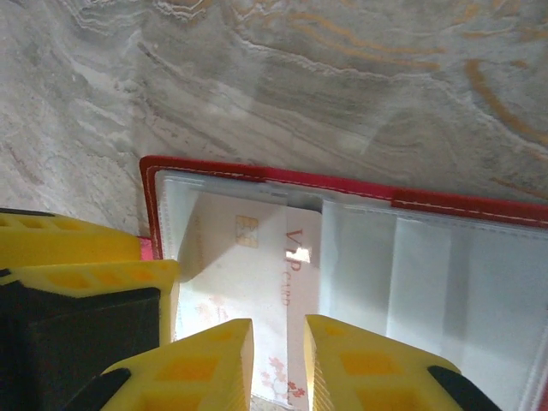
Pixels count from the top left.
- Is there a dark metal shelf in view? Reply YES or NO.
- NO.
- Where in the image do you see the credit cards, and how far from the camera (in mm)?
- (248, 265), 113 mm
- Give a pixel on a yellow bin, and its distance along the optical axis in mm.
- I don't see any yellow bin in this image.
